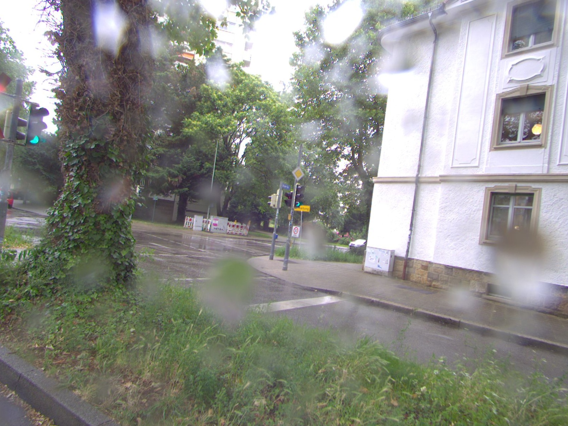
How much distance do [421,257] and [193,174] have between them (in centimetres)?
2490

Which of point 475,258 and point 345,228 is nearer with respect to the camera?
point 475,258

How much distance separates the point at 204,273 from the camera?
975cm

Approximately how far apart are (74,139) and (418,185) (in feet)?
98.2

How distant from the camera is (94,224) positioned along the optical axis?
421 centimetres

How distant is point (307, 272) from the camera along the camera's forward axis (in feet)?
42.4

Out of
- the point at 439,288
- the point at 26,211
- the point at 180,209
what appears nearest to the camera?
the point at 26,211

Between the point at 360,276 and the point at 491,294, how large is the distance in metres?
4.28

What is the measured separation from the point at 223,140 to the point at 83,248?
3606 centimetres

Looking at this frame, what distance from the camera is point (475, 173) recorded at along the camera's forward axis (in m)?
11.7

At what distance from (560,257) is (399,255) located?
5.17 metres

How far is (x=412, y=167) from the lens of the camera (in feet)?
45.3

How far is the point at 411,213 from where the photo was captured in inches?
534

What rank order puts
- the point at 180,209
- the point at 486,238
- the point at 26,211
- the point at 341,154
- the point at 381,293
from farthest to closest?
the point at 180,209
the point at 341,154
the point at 486,238
the point at 381,293
the point at 26,211

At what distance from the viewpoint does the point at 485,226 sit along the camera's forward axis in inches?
444

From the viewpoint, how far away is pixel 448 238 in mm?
12119

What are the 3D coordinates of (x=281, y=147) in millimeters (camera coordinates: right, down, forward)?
(-217, -6502, 36711)

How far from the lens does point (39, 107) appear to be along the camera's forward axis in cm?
717

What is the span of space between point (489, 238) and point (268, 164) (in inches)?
1179

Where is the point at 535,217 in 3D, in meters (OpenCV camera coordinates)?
(7.47, 0.14, 10.28)

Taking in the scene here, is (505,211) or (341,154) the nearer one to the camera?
(505,211)

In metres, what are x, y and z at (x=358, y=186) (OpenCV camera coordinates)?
(5.28, -1.77, 24.72)

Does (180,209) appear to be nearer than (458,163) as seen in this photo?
No
